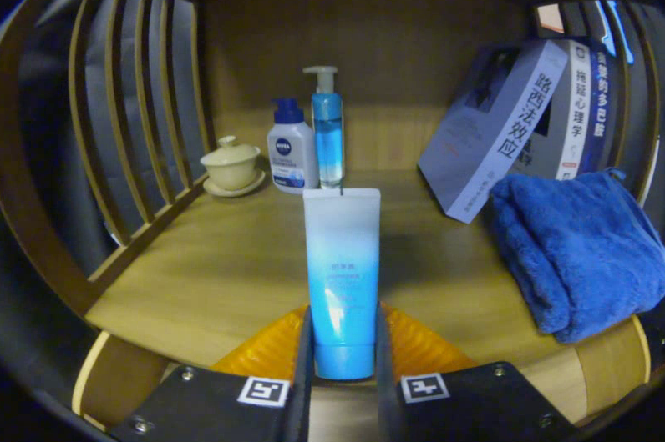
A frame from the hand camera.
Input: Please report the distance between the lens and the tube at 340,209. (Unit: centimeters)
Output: 12.0 cm
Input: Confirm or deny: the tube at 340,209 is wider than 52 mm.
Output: no
